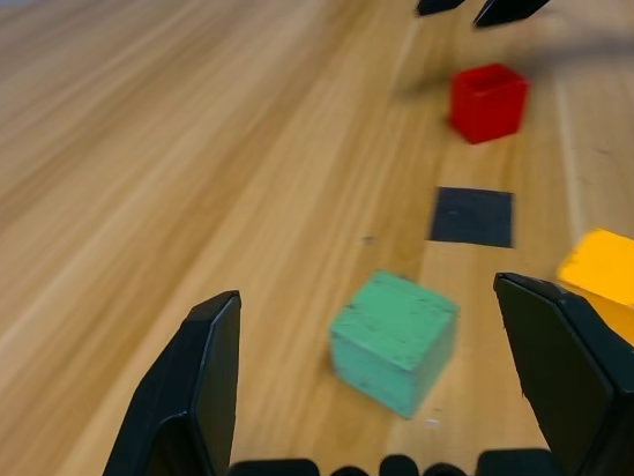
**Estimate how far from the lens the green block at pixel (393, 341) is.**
18 cm

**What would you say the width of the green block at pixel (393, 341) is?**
5 cm

